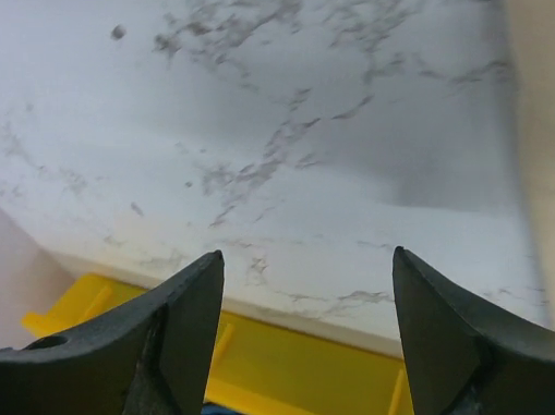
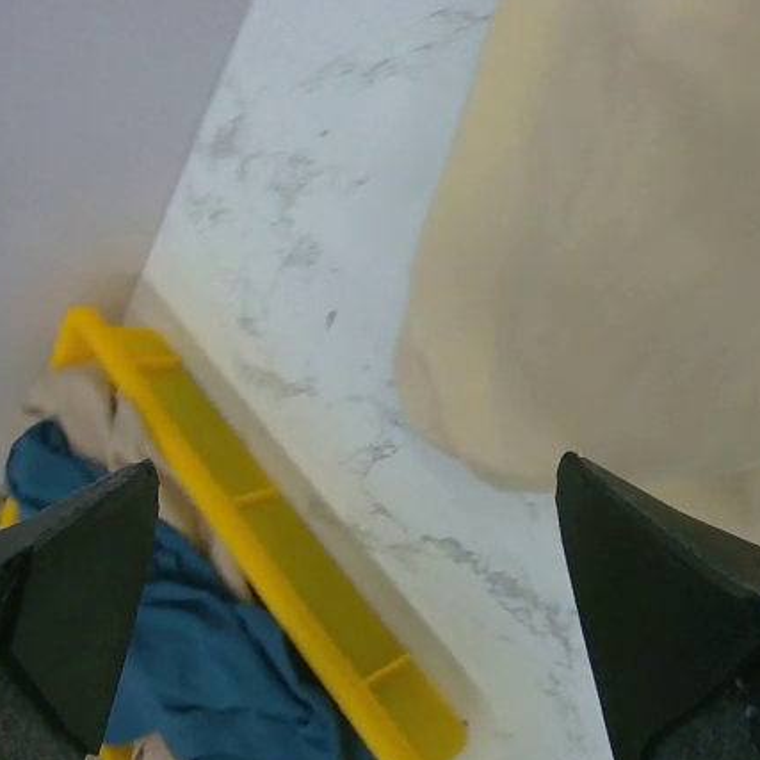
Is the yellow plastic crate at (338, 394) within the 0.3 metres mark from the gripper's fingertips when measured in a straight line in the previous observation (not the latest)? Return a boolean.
True
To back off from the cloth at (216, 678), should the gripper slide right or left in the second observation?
right
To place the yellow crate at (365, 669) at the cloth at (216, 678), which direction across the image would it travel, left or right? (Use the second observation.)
left
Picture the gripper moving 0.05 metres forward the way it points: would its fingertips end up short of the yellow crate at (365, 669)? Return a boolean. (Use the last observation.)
False
